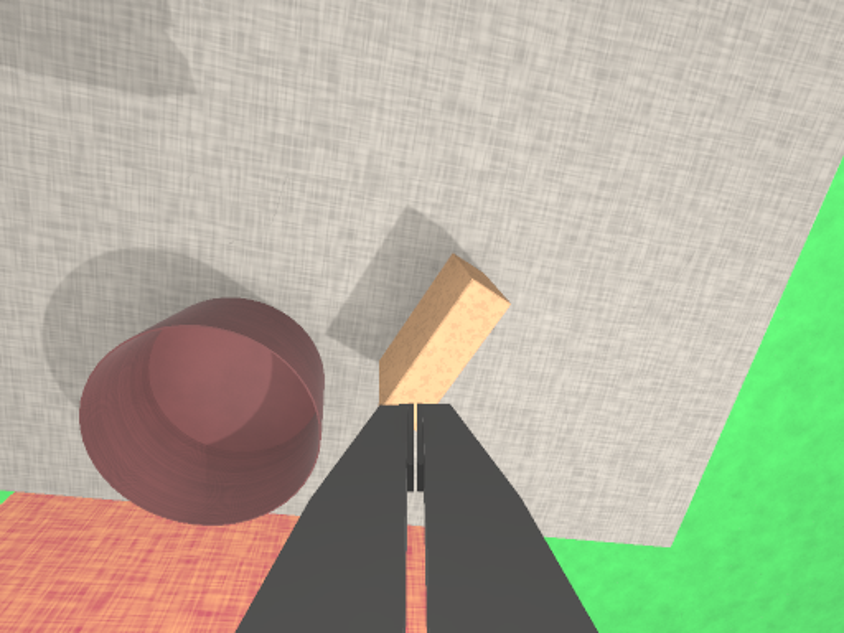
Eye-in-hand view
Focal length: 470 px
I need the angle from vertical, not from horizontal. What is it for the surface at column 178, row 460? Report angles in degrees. 5 deg
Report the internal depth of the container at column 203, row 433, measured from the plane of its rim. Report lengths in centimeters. 6.3 centimeters
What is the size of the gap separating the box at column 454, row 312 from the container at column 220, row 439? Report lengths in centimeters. 3.2 centimeters
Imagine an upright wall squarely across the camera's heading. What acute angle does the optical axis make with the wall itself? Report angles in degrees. 20 deg
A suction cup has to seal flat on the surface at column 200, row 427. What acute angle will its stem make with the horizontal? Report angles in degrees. 90 deg
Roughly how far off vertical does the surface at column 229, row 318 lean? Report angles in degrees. 5 deg
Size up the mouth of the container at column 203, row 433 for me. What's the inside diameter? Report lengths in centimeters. 12.2 centimeters
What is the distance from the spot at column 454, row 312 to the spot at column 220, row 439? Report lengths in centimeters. 19.8 centimeters
